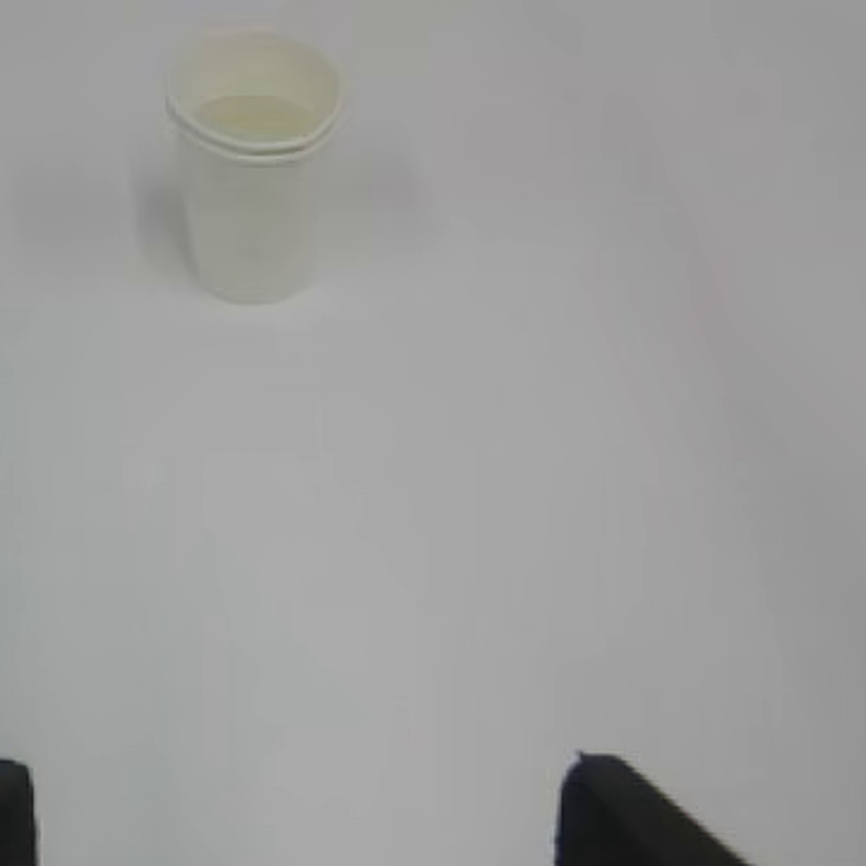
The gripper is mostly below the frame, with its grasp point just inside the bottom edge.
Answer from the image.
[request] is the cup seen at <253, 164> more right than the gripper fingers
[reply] No.
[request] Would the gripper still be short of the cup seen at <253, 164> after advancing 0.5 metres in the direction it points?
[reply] No.
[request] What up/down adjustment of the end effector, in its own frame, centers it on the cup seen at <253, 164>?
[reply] Up: 0.044 metres.
